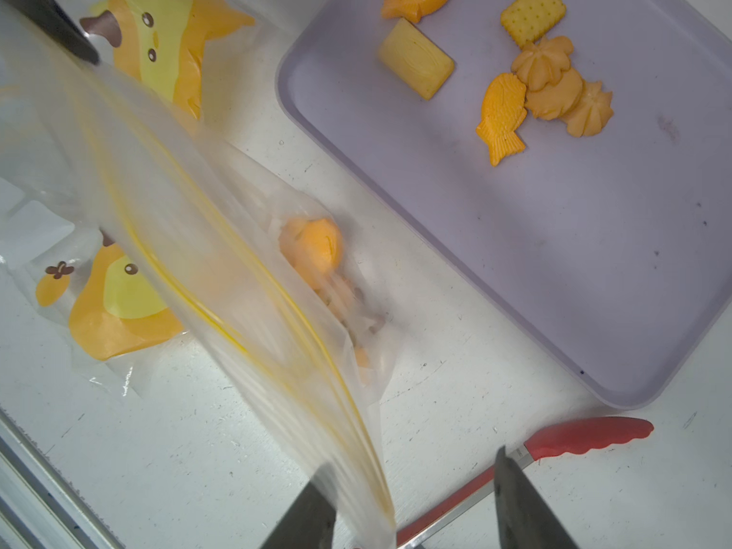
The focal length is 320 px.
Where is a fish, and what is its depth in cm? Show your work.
Location: (502, 119)
Opposite edges: (481, 118), (523, 120)
Span in pixels = √((523 - 481)² + (120 - 118)²) = 42 px
True span ≈ 3.6 cm
Depth = focal length × true span / span in pixels = 320 × 3.6 / 42 = 27.4 cm
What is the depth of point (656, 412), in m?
0.258
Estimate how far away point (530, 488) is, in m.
0.082
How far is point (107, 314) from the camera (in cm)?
23.8
